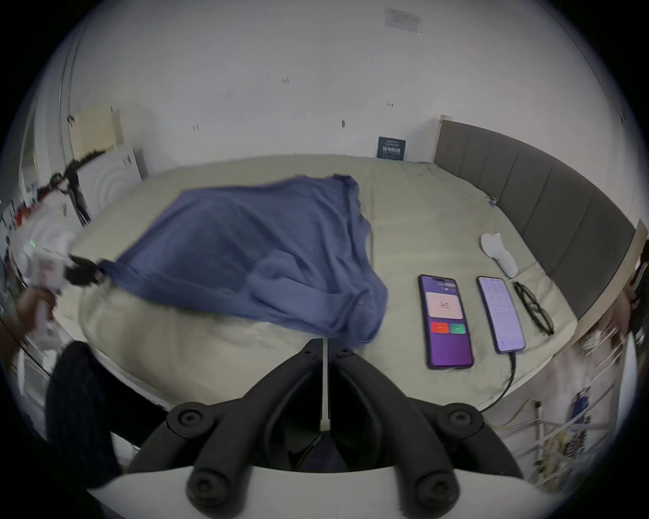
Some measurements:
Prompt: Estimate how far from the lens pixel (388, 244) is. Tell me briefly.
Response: Roughly 372 mm from the viewpoint.

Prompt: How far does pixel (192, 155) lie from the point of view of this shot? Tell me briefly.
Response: I'd say 1023 mm.

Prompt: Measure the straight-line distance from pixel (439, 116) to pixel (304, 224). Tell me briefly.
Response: approx 1202 mm

